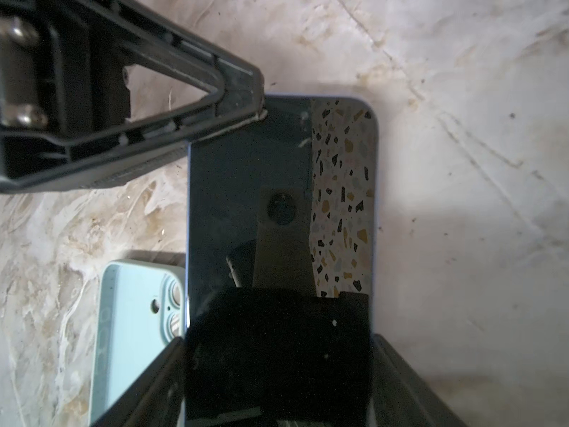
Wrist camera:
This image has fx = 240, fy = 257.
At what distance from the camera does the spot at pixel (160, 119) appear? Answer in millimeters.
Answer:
Looks like 77 millimeters.
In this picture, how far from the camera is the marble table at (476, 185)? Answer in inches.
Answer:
It's roughly 3.5 inches from the lens.
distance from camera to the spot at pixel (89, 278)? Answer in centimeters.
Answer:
About 17.2 centimeters from the camera.
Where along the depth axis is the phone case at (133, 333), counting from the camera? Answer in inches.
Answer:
About 5.9 inches from the camera.
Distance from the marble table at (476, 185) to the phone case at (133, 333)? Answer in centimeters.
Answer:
Close to 19.4 centimeters.
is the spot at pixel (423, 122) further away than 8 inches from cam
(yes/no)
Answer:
no
